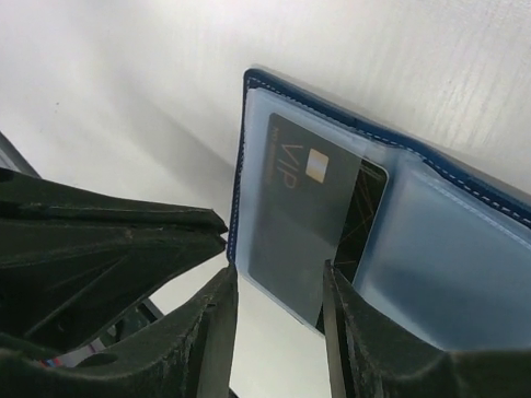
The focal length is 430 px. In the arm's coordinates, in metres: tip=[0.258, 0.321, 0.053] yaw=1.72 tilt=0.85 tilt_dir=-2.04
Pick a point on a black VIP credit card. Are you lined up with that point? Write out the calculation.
Black VIP credit card: pixel (320, 190)
Spot straight below the gripper: (329, 250)
Gap right in the picture ≈ -0.005 m
Gap up in the picture ≈ 0.023 m
Picture right, in the arm's axes = (cos(yaw), sin(yaw)) = (cos(1.72), sin(1.72)) = (-0.149, 0.989)
Picture up, in the arm's axes = (-sin(yaw), cos(yaw)) = (-0.989, -0.149)
Move = gap right * picture right + gap up * picture up = -0.005 * (-0.149, 0.989) + 0.023 * (-0.989, -0.149) = (-0.022, -0.008) m
Target = tip + move = (0.258, 0.321) + (-0.022, -0.008) = (0.236, 0.313) m
Length of the move = sqrt((-0.022)^2 + (-0.008)^2) = 0.023 m
Lined up (within 0.02 m)? 0.023 >= 0.02, so no
